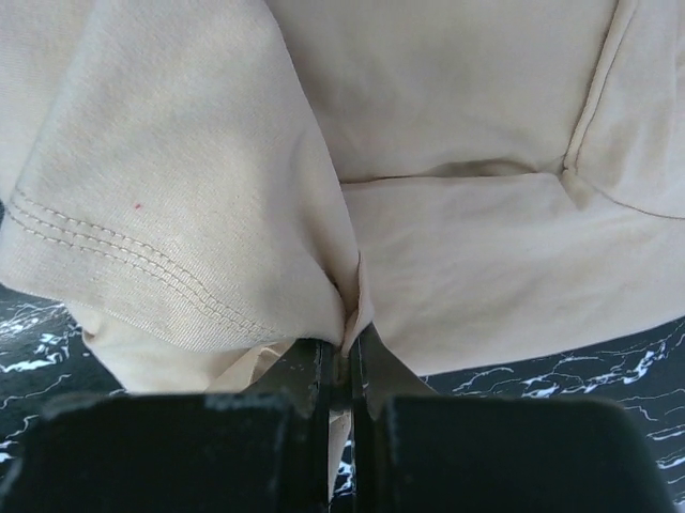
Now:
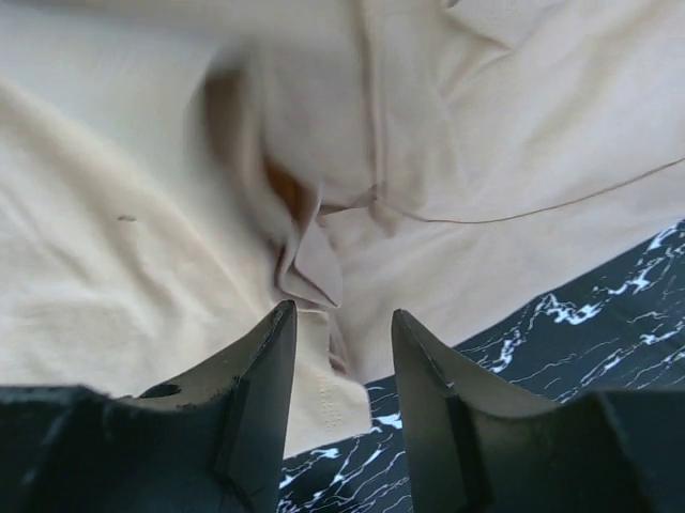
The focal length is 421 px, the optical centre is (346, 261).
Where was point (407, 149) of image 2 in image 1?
[622, 120]
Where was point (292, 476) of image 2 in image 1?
hidden
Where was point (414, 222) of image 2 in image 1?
[604, 201]
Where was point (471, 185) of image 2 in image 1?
[671, 172]
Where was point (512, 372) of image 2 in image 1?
[641, 387]
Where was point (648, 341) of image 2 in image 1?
out of view
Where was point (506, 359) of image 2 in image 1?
[640, 372]
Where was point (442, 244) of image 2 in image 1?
[620, 230]
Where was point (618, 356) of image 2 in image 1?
out of view
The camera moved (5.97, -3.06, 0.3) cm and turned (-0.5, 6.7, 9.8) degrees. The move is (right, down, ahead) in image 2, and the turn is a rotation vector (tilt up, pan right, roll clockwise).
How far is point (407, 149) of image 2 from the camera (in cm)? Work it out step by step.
Same point in image 1: (622, 120)
Lens distortion: small
With the camera's turn undone = (622, 120) rotated by (0.5, -6.7, -9.8) degrees = (531, 87)
Shift in x = 531 - 407 = 124 px
Pixels from centre = 531 - 346 = 185 px
Depth = (focal length × move right - pixels from centre × move ahead) / shift = (421 × 5.97 - 185 × 0.3) / 124 = (2513.37 - 55.5) / 124 = 2457.87 / 124 = 19.8 cm
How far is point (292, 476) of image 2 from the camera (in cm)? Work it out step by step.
Same point in image 1: hidden, so can't triangulate
Depth ≈ 29.3 cm
